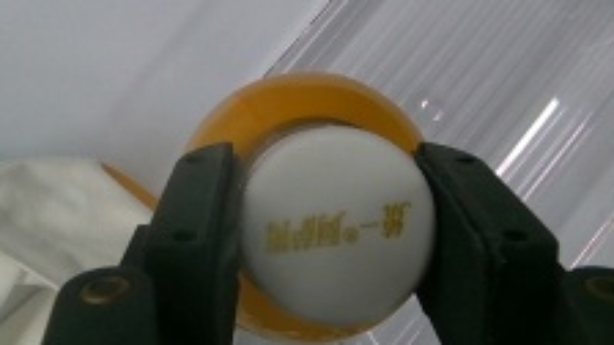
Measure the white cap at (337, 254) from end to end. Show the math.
Physical size ≈ 3.0 cm
Edges: (337, 127), (337, 324)
Apparent size = 324 - 127 = 197 px
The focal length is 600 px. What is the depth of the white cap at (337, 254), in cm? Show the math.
Distance from the camera = focal length × physical size / apparent size = 600 × 3.0 / 197 = 9.1 cm
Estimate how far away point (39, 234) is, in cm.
21.4
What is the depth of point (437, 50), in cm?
32.7
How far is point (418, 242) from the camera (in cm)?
9.0
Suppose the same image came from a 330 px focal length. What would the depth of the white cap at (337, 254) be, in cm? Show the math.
Distance from the camera = focal length × physical size / apparent size = 330 × 3.0 / 197 = 5.0 cm
